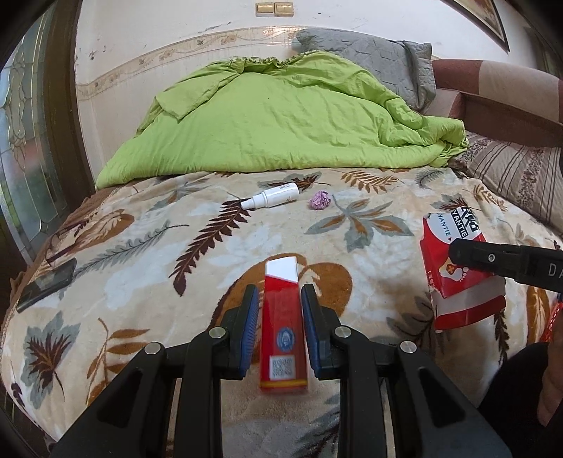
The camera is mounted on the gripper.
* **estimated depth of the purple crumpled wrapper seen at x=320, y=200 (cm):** 33.5
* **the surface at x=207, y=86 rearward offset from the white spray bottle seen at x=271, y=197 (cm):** 18.5
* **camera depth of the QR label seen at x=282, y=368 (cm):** 9.0
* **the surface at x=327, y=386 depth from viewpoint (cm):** 12.1
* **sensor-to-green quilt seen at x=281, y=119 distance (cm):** 56.9
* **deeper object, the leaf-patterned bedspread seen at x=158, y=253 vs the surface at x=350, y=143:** surface at x=350, y=143
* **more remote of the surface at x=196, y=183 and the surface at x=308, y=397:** surface at x=196, y=183
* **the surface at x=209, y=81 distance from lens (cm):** 54.8
